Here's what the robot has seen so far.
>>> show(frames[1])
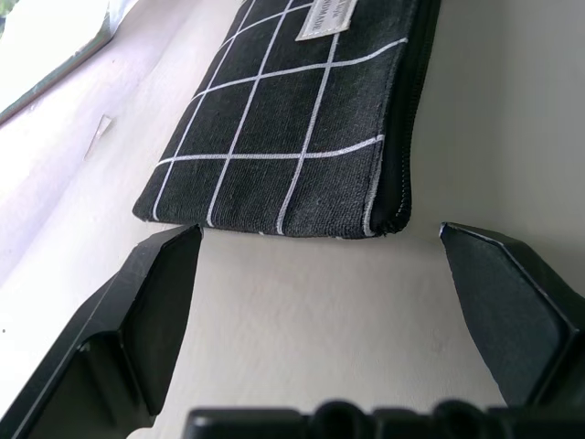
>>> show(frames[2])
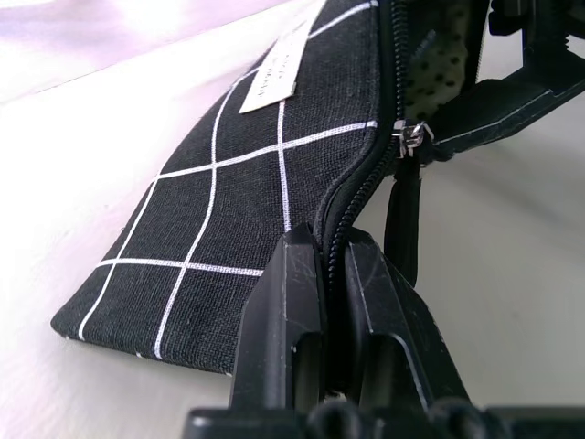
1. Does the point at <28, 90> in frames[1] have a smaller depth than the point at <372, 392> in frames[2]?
No
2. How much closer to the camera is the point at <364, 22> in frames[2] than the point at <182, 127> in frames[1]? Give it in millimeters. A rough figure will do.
75
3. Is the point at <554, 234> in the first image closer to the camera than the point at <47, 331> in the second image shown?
Yes
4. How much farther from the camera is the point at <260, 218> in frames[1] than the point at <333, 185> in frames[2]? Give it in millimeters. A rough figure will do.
33
